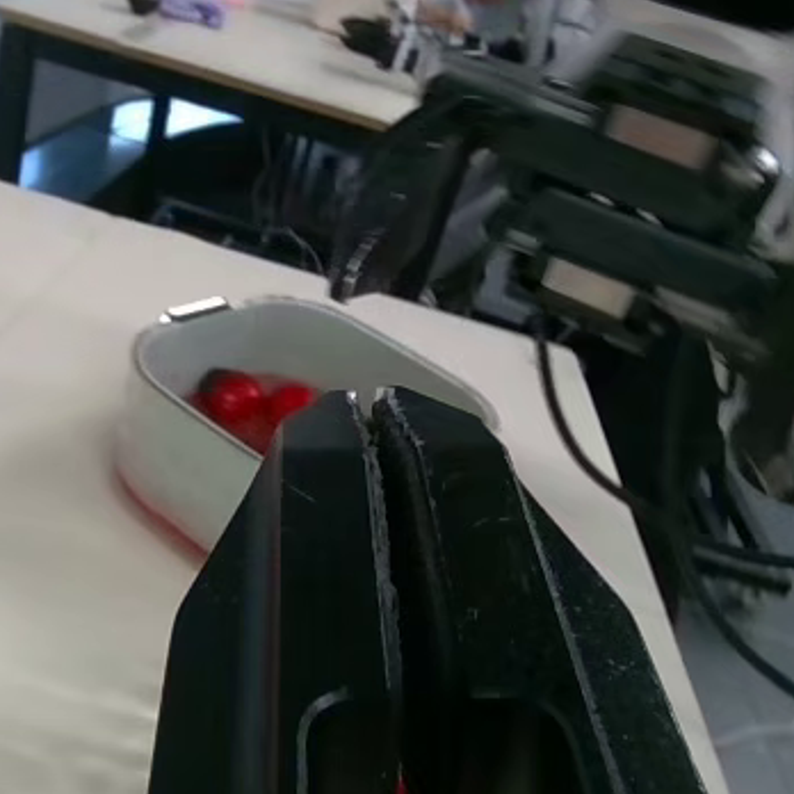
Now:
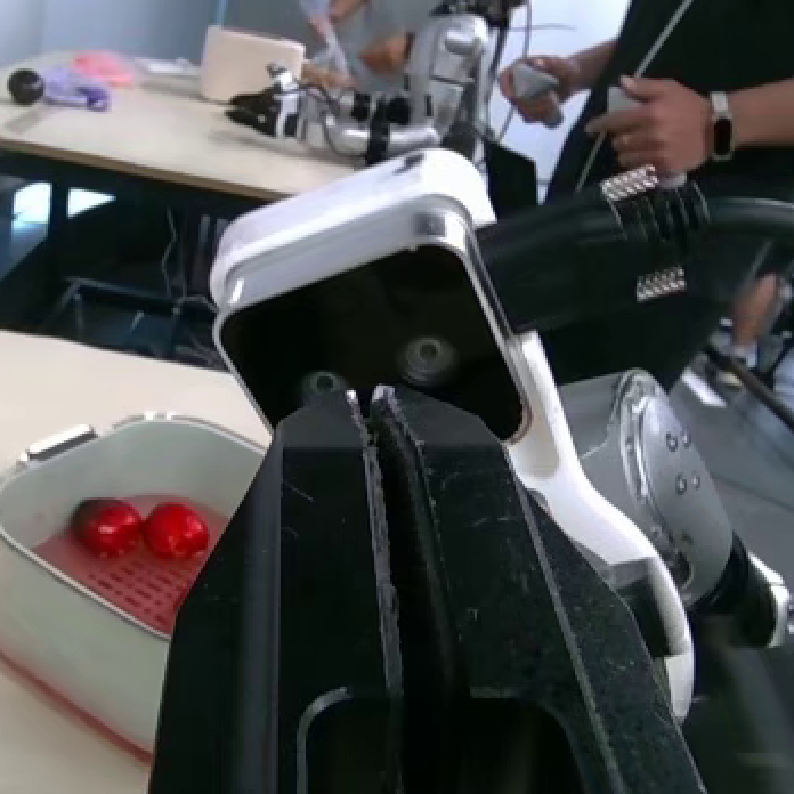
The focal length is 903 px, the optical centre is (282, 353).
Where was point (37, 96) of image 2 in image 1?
[154, 8]
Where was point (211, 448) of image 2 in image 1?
[332, 334]
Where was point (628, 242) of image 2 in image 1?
moved
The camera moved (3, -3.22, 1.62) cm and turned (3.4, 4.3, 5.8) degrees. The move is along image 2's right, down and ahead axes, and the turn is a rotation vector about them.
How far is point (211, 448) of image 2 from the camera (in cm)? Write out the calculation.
Match in image 1: (332, 334)
Lens distortion: small
Without the rotation = (332, 334) rotated by (-3.4, -4.3, -5.8) degrees = (265, 386)
Disparity in y = 386 - 448 = -62 px
Pixels from centre = 386 - 353 = 33 px
Depth = (focal length × move down - pixels from centre × move ahead) / disparity = (903 × (-3.22) - 33 × 1.62) / (-62) = (-2907.66 - 53.46) / (-62) = -2961.12 / (-62) = 47.8 cm
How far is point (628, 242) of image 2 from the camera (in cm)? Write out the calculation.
Match in image 1: it moved, so can't triangulate
Depth ≈ 13.9 cm
